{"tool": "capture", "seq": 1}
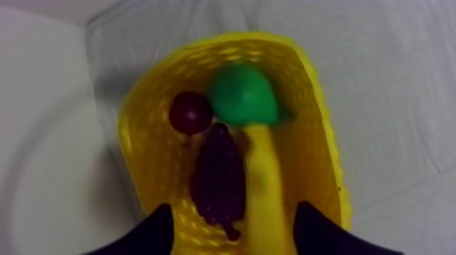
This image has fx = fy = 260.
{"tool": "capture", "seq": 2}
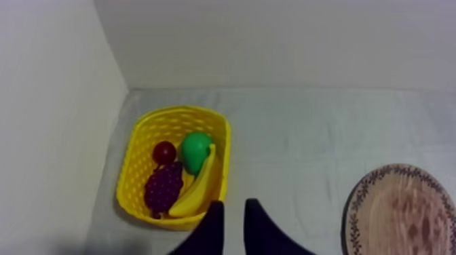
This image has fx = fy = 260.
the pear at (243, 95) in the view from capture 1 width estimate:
6.7 cm
